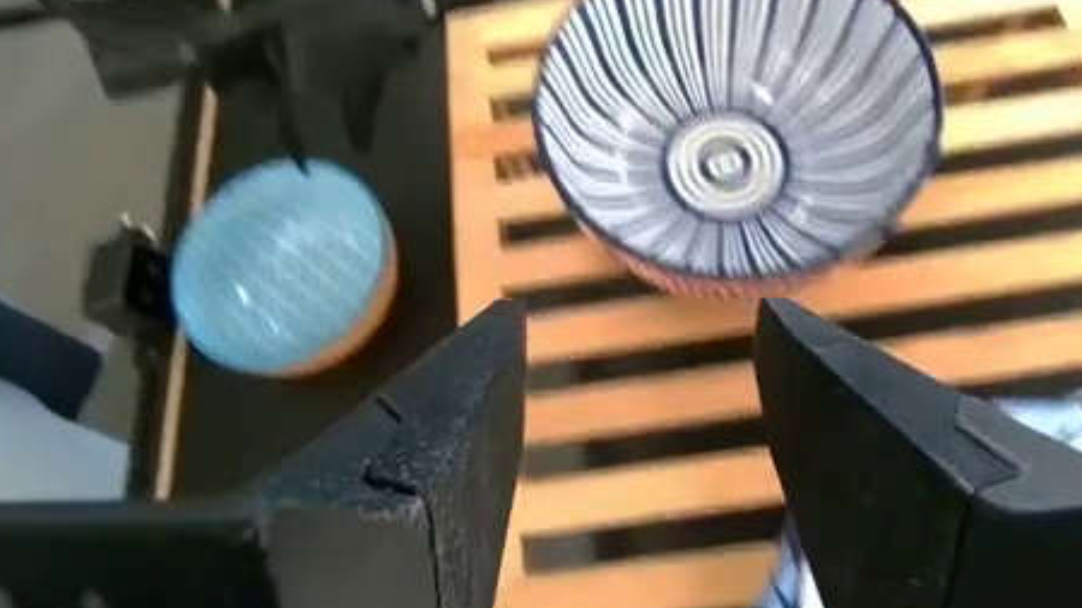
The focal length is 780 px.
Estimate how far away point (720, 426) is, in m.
0.25
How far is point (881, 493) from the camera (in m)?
0.07
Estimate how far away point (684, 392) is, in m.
0.25
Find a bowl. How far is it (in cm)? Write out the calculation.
Position in the image: (287, 248)
Edge pixels: (171, 269), (395, 269)
Span in the image = 395 - 171 = 224 px
Actual span ~ 12.1 cm
Distance = focal length * actual span / span in the image = 780 * 12.1 / 224 = 42.1 cm
